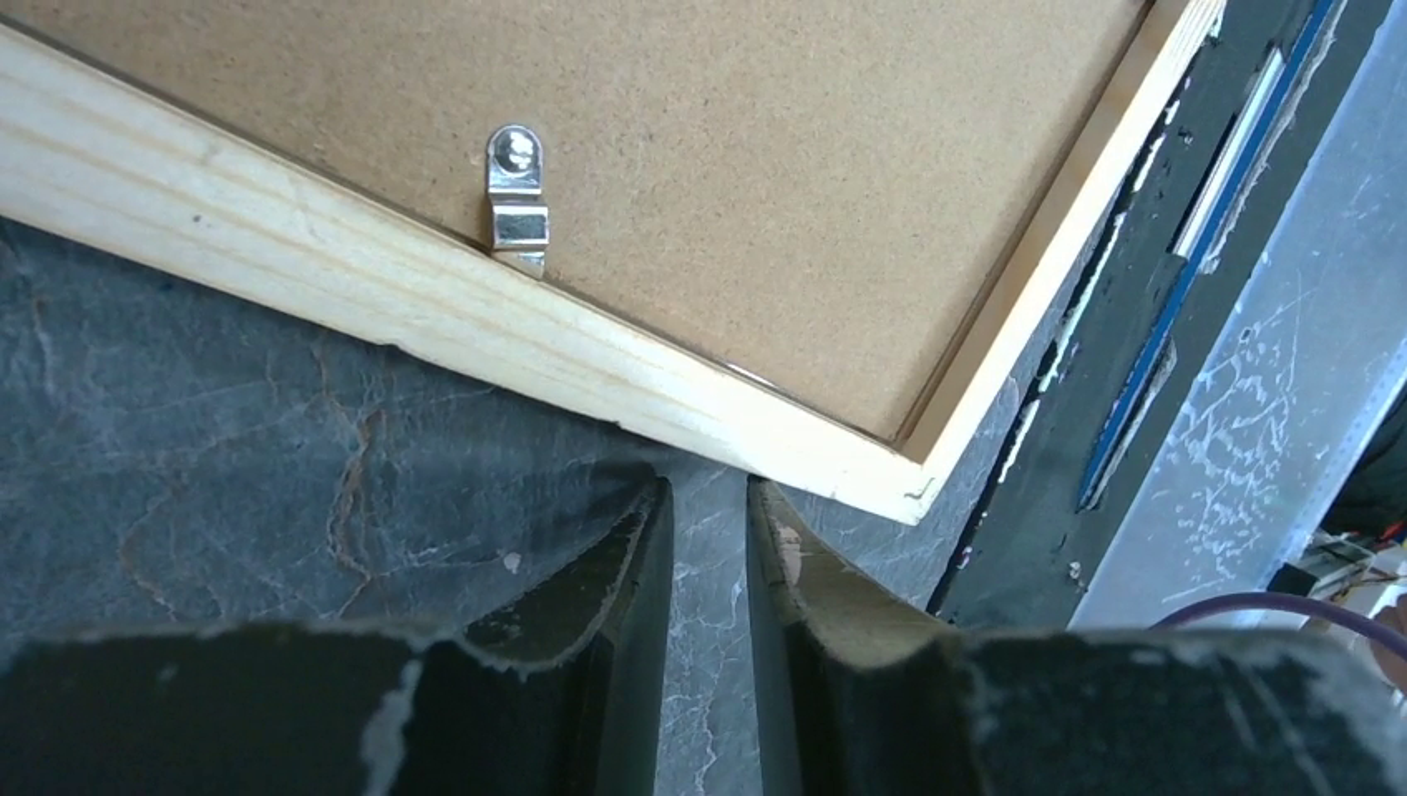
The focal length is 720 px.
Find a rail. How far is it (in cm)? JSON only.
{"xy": [415, 299], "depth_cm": 9.6}
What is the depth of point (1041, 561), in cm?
27.8
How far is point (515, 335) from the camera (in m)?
0.106
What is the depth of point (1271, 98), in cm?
23.9
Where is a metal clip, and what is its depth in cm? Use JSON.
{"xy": [518, 199], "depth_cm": 10.1}
